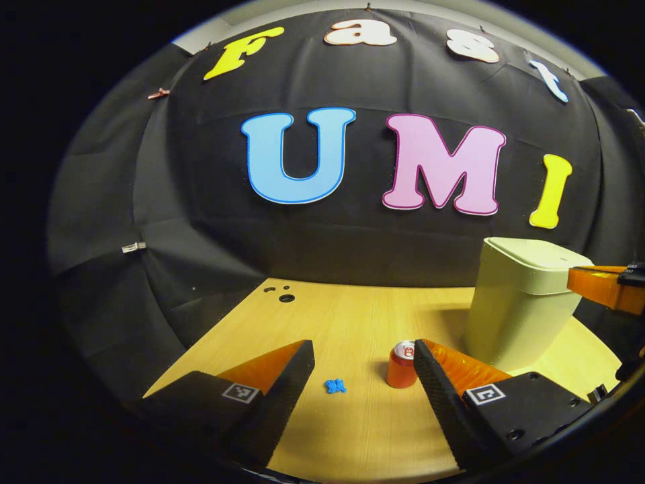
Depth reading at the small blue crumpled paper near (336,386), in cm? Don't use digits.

thirty-two centimetres

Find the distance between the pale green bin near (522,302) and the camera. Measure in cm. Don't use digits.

twenty-one centimetres

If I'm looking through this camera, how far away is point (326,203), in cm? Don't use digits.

sixty-one centimetres

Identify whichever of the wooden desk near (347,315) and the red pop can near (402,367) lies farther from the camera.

the wooden desk

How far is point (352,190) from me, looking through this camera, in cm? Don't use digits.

fifty-seven centimetres

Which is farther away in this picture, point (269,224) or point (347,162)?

point (269,224)

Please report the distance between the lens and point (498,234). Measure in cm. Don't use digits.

fifty-one centimetres

